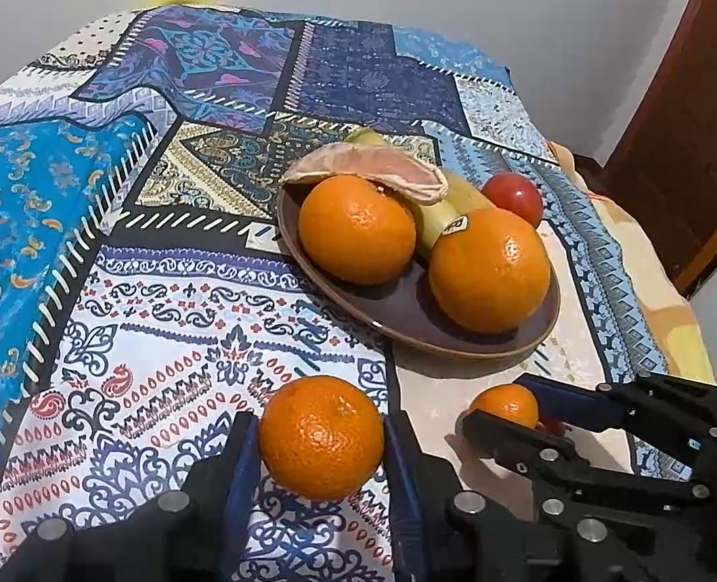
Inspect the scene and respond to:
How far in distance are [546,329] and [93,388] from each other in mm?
241

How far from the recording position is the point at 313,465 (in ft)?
0.329

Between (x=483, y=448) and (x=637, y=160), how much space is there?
2.226 metres

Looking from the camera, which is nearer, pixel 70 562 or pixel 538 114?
pixel 70 562

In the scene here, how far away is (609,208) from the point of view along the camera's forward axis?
403 mm

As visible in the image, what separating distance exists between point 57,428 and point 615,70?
228.2 centimetres

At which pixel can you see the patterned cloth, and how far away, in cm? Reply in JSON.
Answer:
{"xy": [161, 315], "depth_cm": 18.7}

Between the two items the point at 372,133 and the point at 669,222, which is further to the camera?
the point at 669,222

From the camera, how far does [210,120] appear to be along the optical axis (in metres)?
0.320

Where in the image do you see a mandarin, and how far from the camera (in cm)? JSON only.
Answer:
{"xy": [321, 438], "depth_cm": 10.2}

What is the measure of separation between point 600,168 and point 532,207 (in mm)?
2207

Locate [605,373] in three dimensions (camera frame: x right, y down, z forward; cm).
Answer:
(17.4, 5.4, 25.1)

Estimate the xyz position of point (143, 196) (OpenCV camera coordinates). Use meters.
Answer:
(-0.137, -0.063, 0.238)

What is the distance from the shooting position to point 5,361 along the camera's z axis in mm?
144

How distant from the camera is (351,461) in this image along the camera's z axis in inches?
4.05

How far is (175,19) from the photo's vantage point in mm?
380

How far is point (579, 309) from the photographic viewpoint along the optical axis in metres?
0.284

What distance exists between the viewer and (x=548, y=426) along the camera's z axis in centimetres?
19.1

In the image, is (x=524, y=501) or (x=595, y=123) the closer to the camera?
(x=524, y=501)
